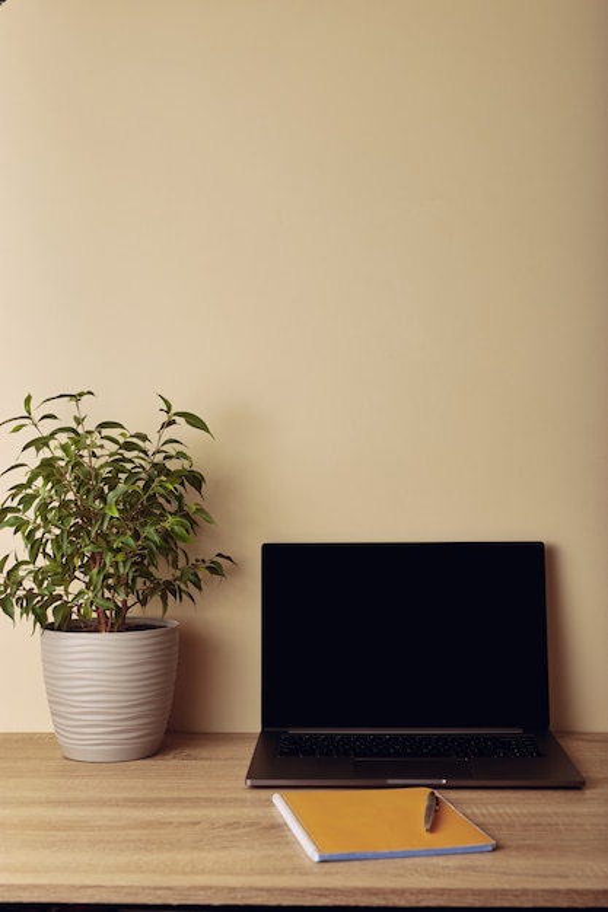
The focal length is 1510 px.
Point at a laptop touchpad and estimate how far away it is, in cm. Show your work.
Pixel: (413, 771)
Endpoints: (355, 769), (470, 772)
Size in pixels = √((470 − 355)² + (772 − 769)²) = 115 px
Physical size ≈ 13.0 cm
Depth = focal length × physical size / size in pixels = 1510 × 13.0 / 115 = 170.7 cm
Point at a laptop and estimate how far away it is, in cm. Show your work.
Pixel: (406, 667)
Endpoints: (263, 653), (546, 679)
Size in pixels = √((546 − 263)² + (679 − 653)²) = 284 px
Physical size ≈ 35.2 cm
Depth = focal length × physical size / size in pixels = 1510 × 35.2 / 284 = 187.2 cm
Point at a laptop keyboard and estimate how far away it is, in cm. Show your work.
Pixel: (406, 745)
Endpoints: (280, 745), (537, 748)
Size in pixels = √((537 − 280)² + (748 − 745)²) = 257 px
Physical size ≈ 30.5 cm
Depth = focal length × physical size / size in pixels = 1510 × 30.5 / 257 = 179.2 cm
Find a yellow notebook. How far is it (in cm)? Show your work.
Pixel: (378, 825)
Endpoints: (279, 810), (495, 842)
Size in pixels = √((495 − 279)² + (842 − 810)²) = 218 px
Physical size ≈ 22.4 cm
Depth = focal length × physical size / size in pixels = 1510 × 22.4 / 218 = 155.2 cm
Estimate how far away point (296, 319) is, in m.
1.953
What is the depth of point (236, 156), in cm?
196.1
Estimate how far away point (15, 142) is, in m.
1.984
